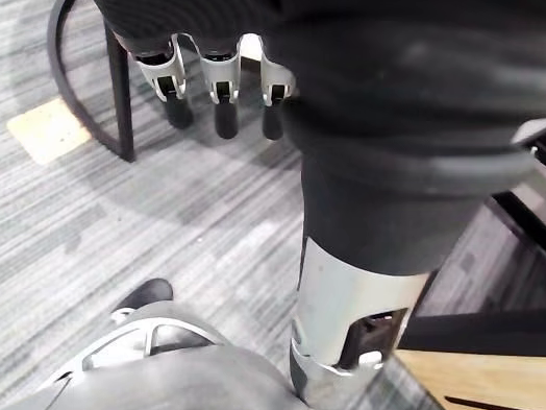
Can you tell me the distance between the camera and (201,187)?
25.36 inches

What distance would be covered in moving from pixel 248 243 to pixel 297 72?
57.5 centimetres

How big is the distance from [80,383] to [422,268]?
0.593 feet

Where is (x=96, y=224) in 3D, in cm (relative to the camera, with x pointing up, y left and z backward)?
(-3.6, 31.6, -55.0)

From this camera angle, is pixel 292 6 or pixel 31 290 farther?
pixel 31 290

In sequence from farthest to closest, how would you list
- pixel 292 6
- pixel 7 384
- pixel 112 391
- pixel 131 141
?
pixel 131 141
pixel 7 384
pixel 112 391
pixel 292 6

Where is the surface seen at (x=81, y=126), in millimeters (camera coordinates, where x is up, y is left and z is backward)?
(154, 378, -611)

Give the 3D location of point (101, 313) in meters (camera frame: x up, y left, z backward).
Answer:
(-0.178, 0.281, -0.500)

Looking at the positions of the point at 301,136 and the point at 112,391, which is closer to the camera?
the point at 301,136

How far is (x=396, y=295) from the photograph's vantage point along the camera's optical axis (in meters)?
0.084

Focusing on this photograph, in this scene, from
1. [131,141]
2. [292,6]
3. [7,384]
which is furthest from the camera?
[131,141]

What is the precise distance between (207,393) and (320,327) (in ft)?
0.302

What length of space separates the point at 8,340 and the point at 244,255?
0.391m

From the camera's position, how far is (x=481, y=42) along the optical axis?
5.0 centimetres

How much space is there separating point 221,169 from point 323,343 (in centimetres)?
60.2

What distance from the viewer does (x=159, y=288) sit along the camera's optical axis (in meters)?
0.537

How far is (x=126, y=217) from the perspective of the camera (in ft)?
1.878

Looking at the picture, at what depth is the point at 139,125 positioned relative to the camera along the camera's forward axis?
0.649 m

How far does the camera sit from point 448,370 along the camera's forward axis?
19.35 inches

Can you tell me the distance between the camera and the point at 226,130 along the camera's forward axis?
21.8cm

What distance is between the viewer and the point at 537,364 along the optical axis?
0.375 metres

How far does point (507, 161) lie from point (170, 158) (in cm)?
64.2

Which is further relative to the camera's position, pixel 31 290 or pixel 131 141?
pixel 131 141
